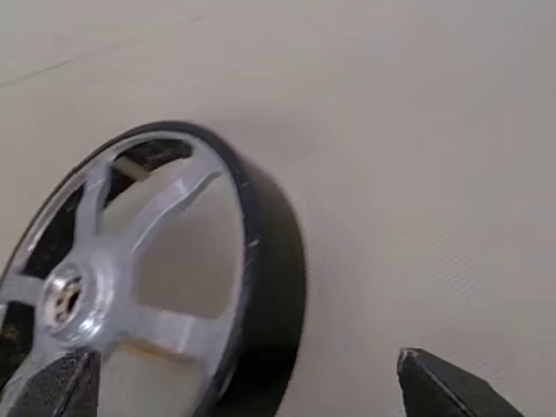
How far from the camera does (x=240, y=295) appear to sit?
0.11 m

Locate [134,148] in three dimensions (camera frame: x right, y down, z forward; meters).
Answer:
(-0.032, -0.013, 0.144)

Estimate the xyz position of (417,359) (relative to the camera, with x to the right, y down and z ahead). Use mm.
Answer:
(20, 22, 100)

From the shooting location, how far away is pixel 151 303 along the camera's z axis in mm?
146

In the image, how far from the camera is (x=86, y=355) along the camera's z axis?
0.303 feet

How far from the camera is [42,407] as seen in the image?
0.08 metres

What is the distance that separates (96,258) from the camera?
13.6 cm

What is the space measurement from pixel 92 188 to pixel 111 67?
5.8cm

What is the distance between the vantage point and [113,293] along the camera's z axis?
0.421ft

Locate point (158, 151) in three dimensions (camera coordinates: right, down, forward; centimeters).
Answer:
(-2.6, -1.2, 14.3)

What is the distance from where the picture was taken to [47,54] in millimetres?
200

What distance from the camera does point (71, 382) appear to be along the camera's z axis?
0.09 meters

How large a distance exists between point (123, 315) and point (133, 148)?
40 mm

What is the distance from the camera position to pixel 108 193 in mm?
143
